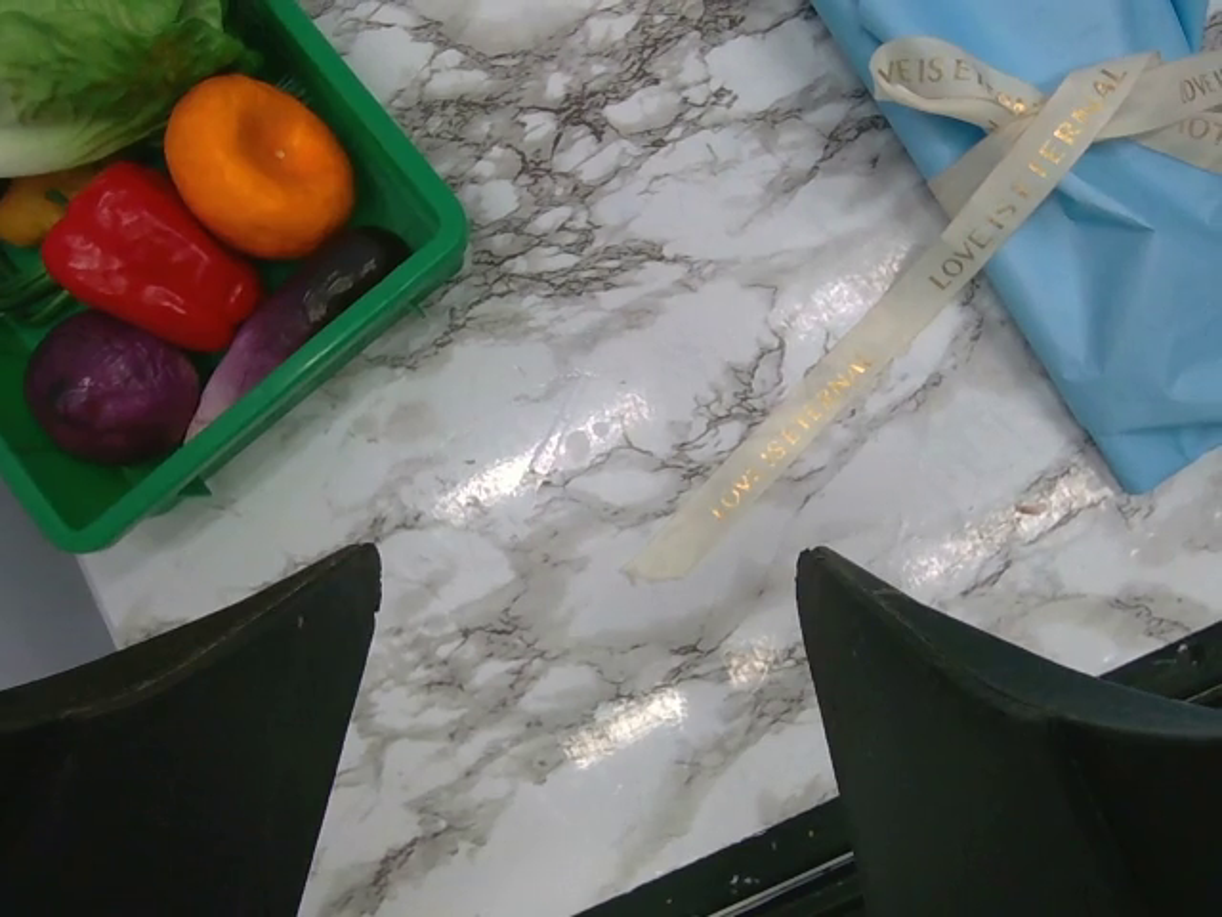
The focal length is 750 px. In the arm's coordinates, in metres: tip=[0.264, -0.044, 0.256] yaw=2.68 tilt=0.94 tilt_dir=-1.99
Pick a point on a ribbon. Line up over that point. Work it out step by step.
Ribbon: pixel (1156, 104)
Going straight down, the gripper lands at: (631, 531)
Gap right in the image ≈ 0.230 m
Gap up in the image ≈ 0.185 m
Image right, in the arm's axes = (cos(yaw), sin(yaw)) = (cos(2.68), sin(2.68)) = (-0.895, 0.445)
Image up, in the arm's axes = (-sin(yaw), cos(yaw)) = (-0.445, -0.895)
Move = gap right · image right + gap up · image up = 0.230 · (-0.895, 0.445) + 0.185 · (-0.445, -0.895) = (-0.288, -0.063) m
Goal = tip + move = (0.264, -0.044) + (-0.288, -0.063) = (-0.024, -0.107) m
Distance to move = √((-0.288)² + (-0.063)²) = 0.295 m
Lined up already (within 0.02 m)? 0.295 ≥ 0.02, so no
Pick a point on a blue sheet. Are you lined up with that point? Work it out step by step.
Blue sheet: pixel (1110, 276)
Going straight down, the gripper lands at: (631, 531)
Gap right in the image ≈ 0.216 m
Gap up in the image ≈ 0.114 m
Image right, in the arm's axes = (cos(yaw), sin(yaw)) = (cos(2.68), sin(2.68)) = (-0.895, 0.445)
Image up, in the arm's axes = (-sin(yaw), cos(yaw)) = (-0.445, -0.895)
Move = gap right · image right + gap up · image up = 0.216 · (-0.895, 0.445) + 0.114 · (-0.445, -0.895) = (-0.244, -0.006) m
Goal = tip + move = (0.264, -0.044) + (-0.244, -0.006) = (0.020, -0.050) m
Distance to move = √((-0.244)² + (-0.006)²) = 0.244 m
Lined up (within 0.02 m)? 0.244 ≥ 0.02, so no
